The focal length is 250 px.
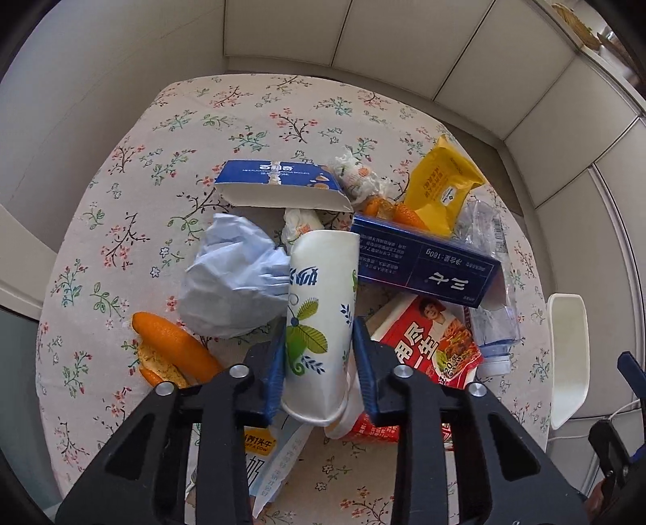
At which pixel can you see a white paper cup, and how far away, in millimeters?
(323,283), 96 millimeters

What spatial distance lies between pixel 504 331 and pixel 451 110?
0.95 metres

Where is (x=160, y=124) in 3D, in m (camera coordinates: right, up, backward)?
(-0.200, 0.172, -0.221)

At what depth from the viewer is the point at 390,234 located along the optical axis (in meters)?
0.14

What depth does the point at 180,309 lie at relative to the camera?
0.13 meters

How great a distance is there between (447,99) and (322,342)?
1023mm

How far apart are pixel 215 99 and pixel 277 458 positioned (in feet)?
1.24

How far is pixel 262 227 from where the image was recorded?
202 millimetres

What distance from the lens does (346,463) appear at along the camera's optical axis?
0.482ft

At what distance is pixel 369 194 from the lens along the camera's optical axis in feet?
0.70

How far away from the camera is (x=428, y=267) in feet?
0.49

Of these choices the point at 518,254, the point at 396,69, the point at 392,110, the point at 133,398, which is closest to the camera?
the point at 133,398

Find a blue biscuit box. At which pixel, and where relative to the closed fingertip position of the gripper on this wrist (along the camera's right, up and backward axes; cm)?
[278, 186], offset (-3.1, 9.0, -4.0)

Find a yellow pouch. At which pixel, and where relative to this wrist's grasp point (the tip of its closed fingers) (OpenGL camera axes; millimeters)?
(439,186), offset (127, 119, -109)

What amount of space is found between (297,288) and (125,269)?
0.17m

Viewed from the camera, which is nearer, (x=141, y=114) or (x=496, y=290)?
(x=496, y=290)

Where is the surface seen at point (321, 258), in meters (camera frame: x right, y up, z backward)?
(0.000, 0.002, -0.097)

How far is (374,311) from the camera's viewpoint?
19.7 centimetres

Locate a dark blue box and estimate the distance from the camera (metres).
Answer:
(428,262), 0.147 metres

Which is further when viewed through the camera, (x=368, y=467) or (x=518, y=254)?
(x=518, y=254)

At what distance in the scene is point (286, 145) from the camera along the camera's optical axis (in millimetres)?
230
